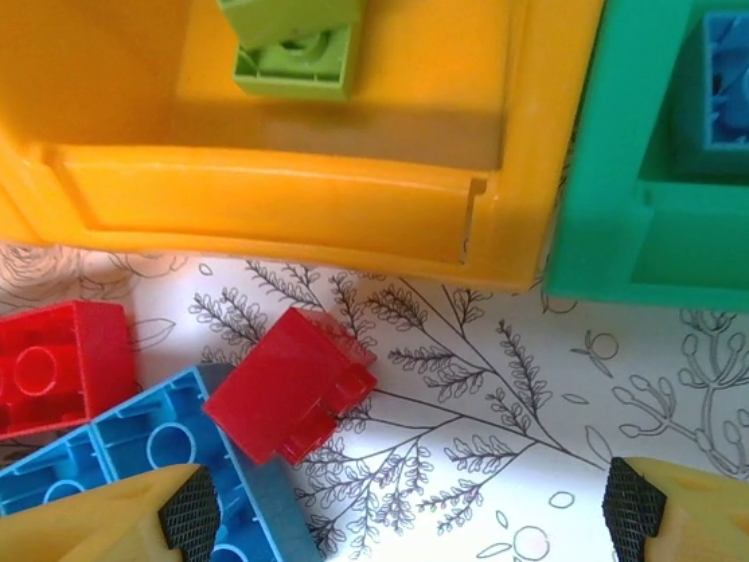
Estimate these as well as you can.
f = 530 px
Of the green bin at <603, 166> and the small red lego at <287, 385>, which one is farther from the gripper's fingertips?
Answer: The green bin.
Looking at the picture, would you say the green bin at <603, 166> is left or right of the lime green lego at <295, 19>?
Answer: Right.
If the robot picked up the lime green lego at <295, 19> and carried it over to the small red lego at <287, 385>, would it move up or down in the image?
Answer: Down.
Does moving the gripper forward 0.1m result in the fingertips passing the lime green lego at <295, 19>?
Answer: Yes.
